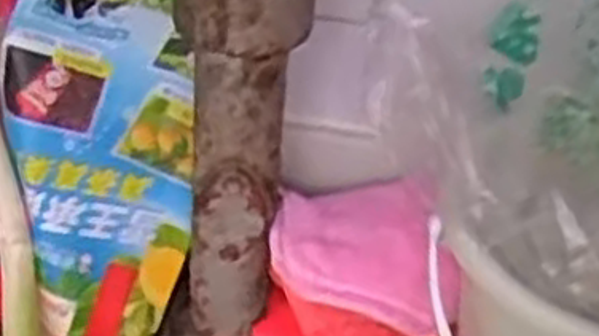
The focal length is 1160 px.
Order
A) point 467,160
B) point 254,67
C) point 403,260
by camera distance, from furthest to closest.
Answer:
point 403,260
point 254,67
point 467,160

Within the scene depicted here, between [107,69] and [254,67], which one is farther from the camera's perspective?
[107,69]

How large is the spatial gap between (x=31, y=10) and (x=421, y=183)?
29.7 centimetres

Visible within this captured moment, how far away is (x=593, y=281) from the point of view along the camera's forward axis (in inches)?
24.71

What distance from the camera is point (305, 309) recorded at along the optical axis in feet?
2.442

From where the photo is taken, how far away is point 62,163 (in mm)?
785

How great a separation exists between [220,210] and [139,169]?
0.092 m

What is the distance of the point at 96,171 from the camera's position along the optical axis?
2.617 ft

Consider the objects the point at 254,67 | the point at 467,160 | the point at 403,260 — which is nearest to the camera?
the point at 467,160

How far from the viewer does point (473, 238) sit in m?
0.643

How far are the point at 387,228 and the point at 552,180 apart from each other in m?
0.110

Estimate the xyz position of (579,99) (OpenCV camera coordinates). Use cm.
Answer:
(18.1, -4.4, 77.4)

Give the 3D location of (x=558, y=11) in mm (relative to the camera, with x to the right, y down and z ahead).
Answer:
(162, -98, 748)

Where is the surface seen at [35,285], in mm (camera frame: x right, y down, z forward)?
(-185, 83, 802)

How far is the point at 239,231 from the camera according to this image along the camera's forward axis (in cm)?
75.9

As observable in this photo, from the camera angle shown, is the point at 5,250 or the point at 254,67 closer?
the point at 254,67

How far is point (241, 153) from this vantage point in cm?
74.4

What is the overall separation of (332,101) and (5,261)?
0.262 meters

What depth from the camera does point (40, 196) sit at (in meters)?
0.779

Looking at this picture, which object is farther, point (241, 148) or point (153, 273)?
point (153, 273)

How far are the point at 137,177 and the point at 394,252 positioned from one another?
0.188 metres

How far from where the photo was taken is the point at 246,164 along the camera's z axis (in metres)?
0.749

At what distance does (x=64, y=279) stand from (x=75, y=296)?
0.015 meters
